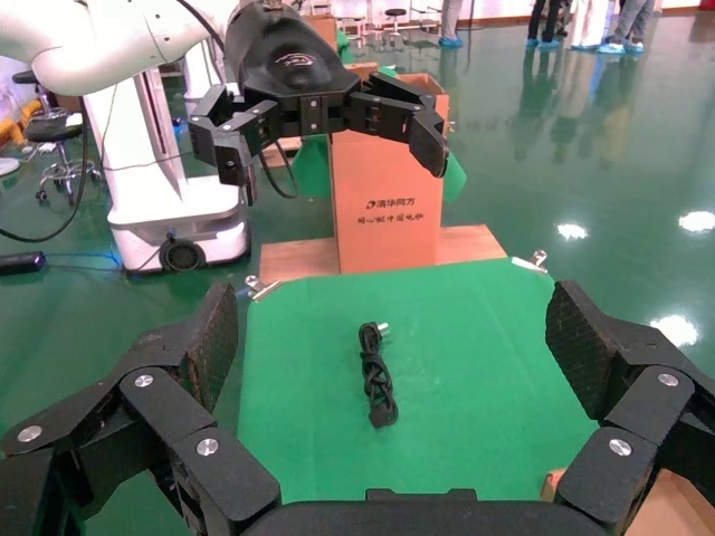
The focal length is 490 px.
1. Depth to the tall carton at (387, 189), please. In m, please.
0.926 m.
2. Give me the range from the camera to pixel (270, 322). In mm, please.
863 mm.
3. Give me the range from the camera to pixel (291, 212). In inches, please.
54.8 in.
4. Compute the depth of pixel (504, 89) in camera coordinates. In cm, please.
233.0 cm.
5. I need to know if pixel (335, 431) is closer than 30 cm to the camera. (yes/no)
No.
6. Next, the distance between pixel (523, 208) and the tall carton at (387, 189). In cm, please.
53.2 cm.
